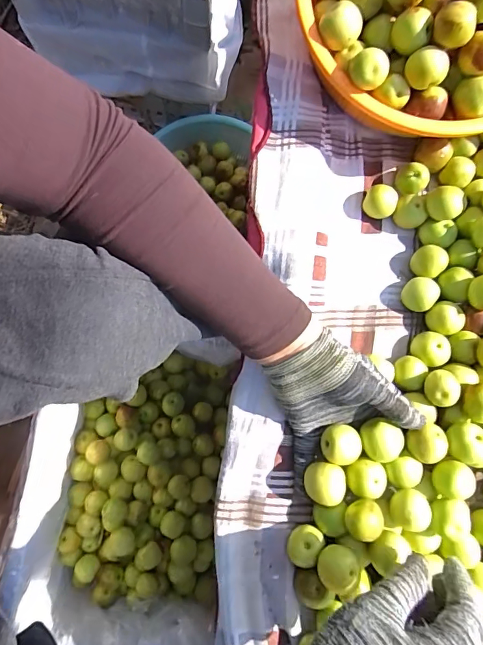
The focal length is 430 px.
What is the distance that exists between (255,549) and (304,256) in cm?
27.3

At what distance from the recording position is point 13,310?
277 mm

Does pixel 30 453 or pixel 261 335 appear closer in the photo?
pixel 261 335

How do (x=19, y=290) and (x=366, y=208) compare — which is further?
(x=366, y=208)

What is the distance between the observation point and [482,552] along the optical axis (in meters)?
0.41

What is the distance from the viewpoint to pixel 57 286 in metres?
0.28

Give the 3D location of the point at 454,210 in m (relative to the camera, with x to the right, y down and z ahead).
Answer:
(0.203, -0.110, 0.420)

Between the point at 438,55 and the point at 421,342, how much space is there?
0.25m

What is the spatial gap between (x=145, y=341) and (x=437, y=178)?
0.35m

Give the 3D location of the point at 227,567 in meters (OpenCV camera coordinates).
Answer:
(-0.014, 0.219, 0.407)

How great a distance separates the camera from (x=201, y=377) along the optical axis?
2.276ft

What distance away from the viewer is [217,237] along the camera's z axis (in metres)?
0.32

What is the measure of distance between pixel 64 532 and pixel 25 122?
576mm

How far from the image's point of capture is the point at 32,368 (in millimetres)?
282

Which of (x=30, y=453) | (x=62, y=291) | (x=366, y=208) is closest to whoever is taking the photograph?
(x=62, y=291)

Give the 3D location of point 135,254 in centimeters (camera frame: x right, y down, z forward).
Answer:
(-7.6, -5.0, 30.6)

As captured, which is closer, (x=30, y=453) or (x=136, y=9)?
(x=30, y=453)

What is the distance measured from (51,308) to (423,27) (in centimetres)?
36.7

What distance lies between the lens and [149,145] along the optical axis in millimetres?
301

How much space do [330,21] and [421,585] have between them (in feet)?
1.46

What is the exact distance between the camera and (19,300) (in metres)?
0.28

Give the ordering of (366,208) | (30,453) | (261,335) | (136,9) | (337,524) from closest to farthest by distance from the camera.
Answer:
(261,335) → (337,524) → (366,208) → (30,453) → (136,9)

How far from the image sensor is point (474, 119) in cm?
38.9
